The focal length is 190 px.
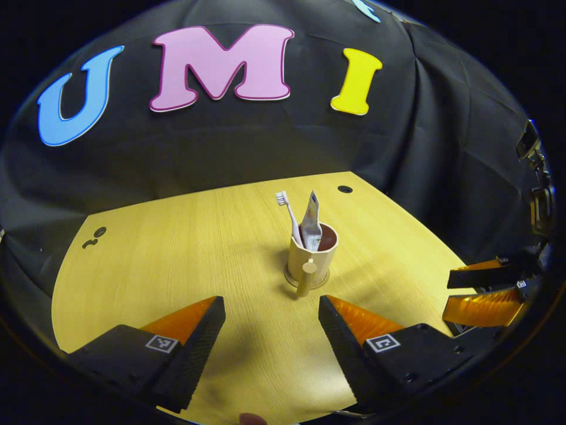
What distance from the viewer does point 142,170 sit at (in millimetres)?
424

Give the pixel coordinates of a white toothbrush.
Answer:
(289, 215)

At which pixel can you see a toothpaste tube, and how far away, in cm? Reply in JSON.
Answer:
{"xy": [311, 223], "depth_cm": 30.3}

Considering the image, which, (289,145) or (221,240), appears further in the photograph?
(289,145)

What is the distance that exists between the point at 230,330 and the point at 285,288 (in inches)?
5.28

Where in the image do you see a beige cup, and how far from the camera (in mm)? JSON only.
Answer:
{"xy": [311, 255], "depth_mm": 277}

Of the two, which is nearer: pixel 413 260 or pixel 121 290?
pixel 121 290

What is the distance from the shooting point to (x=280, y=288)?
323 mm

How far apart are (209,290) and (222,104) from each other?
0.48 m

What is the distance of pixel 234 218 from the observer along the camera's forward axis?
48.6 cm

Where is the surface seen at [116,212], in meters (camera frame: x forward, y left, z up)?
(0.467, 0.577, 0.005)

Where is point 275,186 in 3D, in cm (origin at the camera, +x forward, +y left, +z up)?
(64.7, 2.7, 10.4)

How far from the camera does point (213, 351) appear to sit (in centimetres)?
20.3

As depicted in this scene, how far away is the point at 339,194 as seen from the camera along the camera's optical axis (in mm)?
625

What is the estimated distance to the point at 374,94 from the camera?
1.581ft

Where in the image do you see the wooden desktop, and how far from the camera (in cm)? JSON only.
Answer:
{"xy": [178, 260], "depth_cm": 35.2}

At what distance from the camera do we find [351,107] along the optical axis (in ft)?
1.65

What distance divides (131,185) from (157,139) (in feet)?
0.64

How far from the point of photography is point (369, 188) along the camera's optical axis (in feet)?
2.24

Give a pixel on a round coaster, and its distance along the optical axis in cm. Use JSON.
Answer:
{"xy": [291, 280], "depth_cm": 33.7}

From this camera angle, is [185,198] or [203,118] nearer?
[203,118]

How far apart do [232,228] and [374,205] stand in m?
0.46
